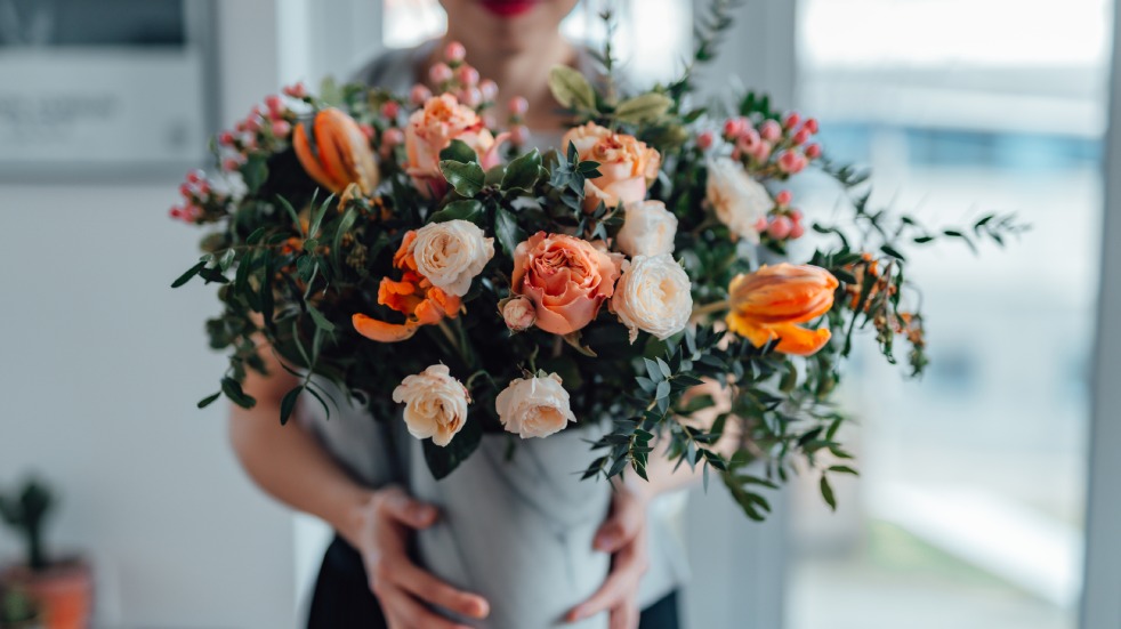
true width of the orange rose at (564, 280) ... 2.4 in
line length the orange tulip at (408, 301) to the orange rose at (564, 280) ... 4.4 in
